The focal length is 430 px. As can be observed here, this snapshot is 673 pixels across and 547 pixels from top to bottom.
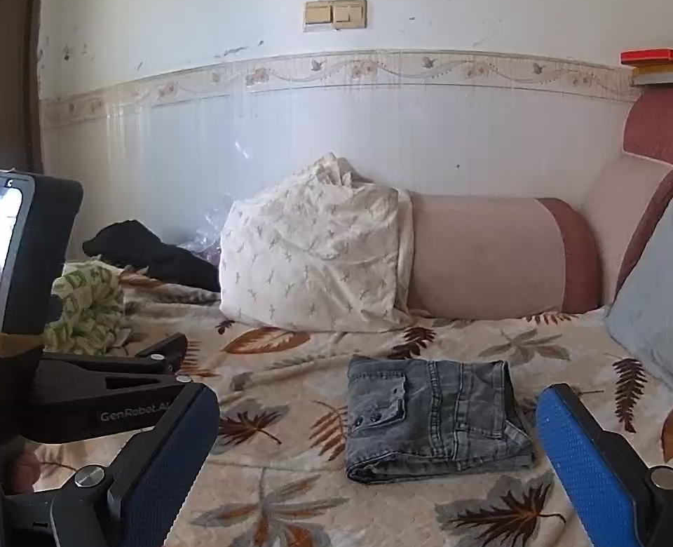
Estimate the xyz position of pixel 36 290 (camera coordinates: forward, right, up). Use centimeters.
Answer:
(12.5, -10.6, -0.6)

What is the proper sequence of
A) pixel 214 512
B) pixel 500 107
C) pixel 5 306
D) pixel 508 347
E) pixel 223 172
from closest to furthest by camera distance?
pixel 5 306 < pixel 214 512 < pixel 508 347 < pixel 500 107 < pixel 223 172

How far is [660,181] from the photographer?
0.711 metres

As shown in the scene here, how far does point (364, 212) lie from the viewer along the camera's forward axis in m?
0.876

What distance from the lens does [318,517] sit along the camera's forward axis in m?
0.400

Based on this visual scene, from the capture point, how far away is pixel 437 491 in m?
0.424

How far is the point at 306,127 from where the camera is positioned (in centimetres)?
109.3

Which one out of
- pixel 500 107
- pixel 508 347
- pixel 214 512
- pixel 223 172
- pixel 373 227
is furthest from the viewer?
pixel 223 172

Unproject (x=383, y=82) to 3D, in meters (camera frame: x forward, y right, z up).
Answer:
(1.023, 0.115, 0.490)

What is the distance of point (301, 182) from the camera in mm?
950

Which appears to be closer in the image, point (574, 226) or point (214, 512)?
point (214, 512)

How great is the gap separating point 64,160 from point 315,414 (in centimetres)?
127.7

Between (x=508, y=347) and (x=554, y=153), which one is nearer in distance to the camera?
(x=508, y=347)

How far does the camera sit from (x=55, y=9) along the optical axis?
1.059 m

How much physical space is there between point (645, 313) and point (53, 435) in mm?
840

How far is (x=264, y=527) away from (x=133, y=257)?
0.767 meters

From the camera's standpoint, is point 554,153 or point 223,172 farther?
point 223,172

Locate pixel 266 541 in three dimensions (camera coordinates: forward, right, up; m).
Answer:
(0.368, -0.075, -0.268)

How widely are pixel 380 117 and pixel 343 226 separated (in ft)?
1.232

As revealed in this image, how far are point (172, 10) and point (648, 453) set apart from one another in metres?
1.486

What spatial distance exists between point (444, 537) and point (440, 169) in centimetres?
90.4

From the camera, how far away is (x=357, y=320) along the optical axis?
0.799 metres

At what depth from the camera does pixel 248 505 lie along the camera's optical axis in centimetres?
41.4
